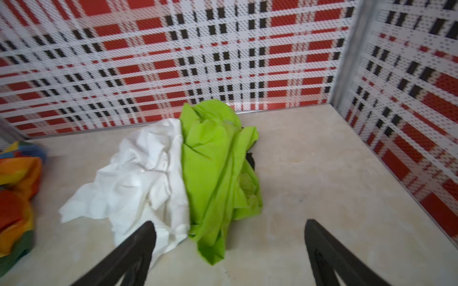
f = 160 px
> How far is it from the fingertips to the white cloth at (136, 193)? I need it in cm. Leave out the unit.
24.1
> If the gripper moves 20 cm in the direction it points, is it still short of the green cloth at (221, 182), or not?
no
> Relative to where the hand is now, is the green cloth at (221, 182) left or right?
left
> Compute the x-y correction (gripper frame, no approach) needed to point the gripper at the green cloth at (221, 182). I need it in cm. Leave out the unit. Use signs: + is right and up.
(-1.2, -9.1)
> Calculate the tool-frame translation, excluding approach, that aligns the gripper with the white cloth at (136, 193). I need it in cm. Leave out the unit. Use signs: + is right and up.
(-15.8, -11.1)
